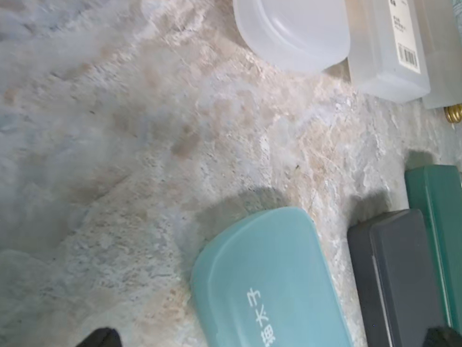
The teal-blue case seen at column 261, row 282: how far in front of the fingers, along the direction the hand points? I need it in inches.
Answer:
1.8 in
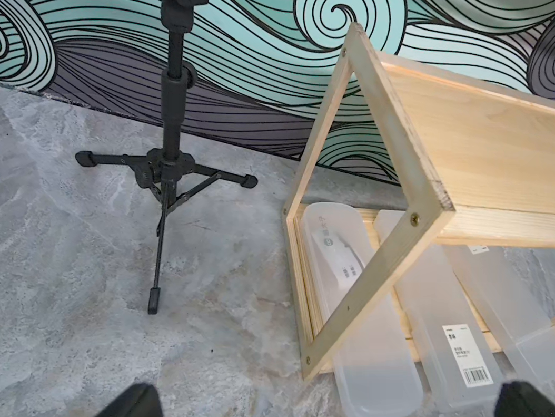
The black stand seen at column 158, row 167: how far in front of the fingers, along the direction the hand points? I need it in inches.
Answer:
9.5 in
